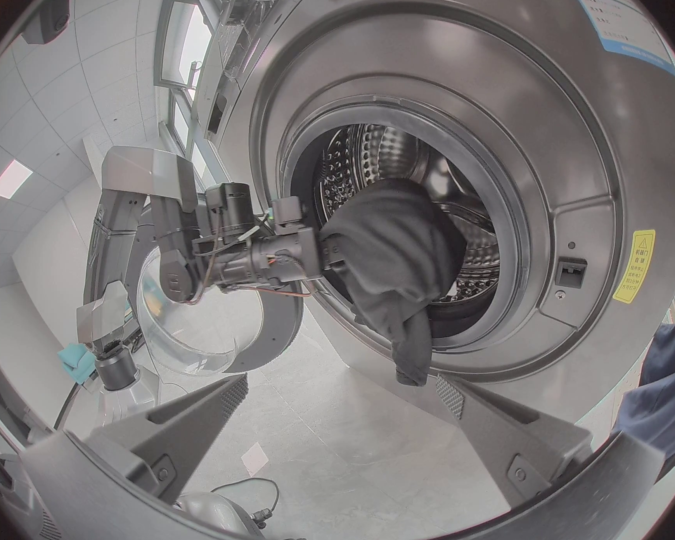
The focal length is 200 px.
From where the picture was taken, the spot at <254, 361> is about 45.4 centimeters away.
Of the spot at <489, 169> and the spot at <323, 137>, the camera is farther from the spot at <323, 137>.
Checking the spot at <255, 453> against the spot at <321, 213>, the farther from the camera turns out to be the spot at <255, 453>.
